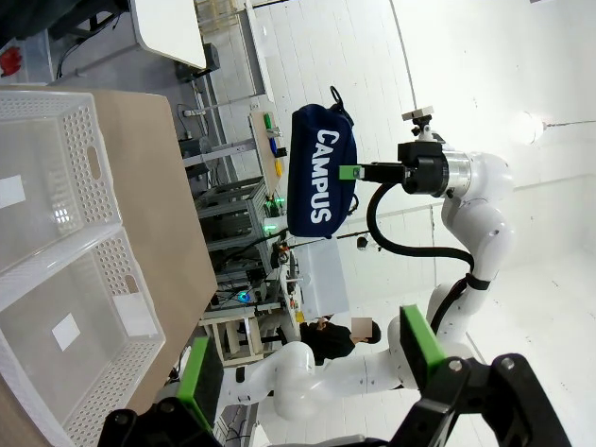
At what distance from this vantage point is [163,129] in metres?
0.78

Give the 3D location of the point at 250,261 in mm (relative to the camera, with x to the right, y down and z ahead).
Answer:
(-335, 268, 2406)

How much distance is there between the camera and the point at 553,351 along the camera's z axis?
92.15 inches

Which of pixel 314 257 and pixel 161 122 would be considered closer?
pixel 161 122

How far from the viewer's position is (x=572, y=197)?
3.33 m

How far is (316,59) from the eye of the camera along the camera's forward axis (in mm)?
3148

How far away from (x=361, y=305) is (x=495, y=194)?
3.54 meters

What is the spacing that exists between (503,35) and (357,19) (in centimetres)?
163.3

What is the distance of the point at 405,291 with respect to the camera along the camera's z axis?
3911mm

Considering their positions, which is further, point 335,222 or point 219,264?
point 219,264

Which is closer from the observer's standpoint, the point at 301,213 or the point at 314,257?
the point at 301,213

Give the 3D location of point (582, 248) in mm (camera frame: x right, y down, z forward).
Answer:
(3870, 305, 3505)

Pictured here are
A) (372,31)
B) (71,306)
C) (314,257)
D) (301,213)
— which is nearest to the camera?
(71,306)

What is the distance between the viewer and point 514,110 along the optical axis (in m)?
3.09

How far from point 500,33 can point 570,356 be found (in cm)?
328.4

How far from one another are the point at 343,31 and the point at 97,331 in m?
3.39

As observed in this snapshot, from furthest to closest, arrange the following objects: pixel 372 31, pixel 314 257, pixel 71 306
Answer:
pixel 372 31 > pixel 314 257 > pixel 71 306

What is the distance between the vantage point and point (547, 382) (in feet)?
6.79

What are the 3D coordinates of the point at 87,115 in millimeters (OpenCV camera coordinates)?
(-308, -160, 420)

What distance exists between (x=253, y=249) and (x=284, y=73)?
1.88 m

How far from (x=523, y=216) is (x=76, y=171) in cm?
429.3

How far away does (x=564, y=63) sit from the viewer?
2.81 metres

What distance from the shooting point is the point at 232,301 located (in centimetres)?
238.7
